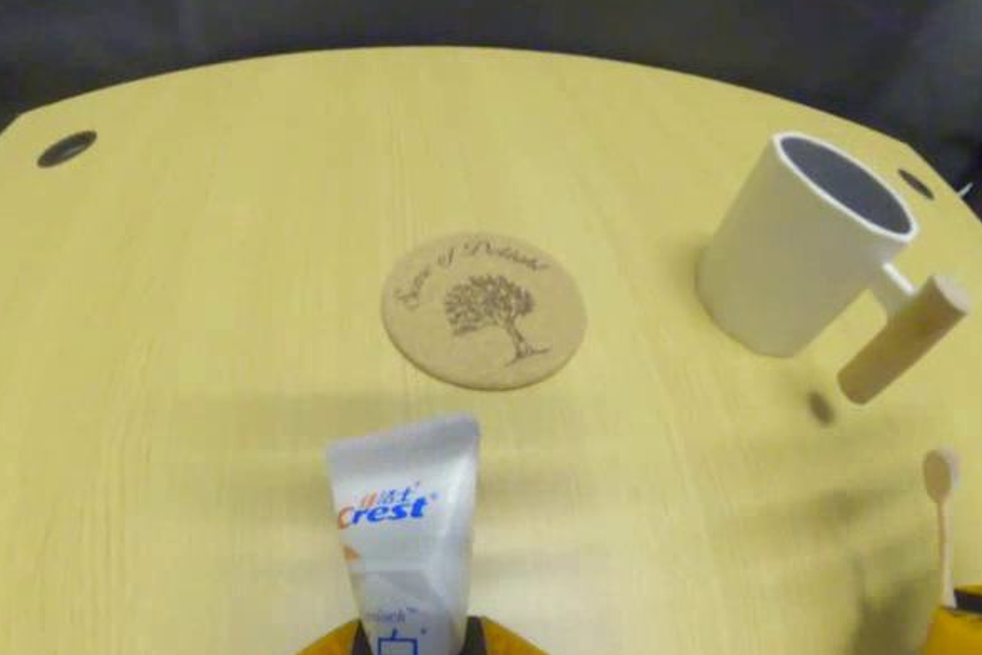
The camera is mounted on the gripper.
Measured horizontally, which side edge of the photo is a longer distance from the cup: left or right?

left

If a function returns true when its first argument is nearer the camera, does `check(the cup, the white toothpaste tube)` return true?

no

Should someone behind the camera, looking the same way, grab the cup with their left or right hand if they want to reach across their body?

left

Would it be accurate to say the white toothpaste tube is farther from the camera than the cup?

no

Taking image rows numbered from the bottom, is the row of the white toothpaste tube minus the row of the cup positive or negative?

negative

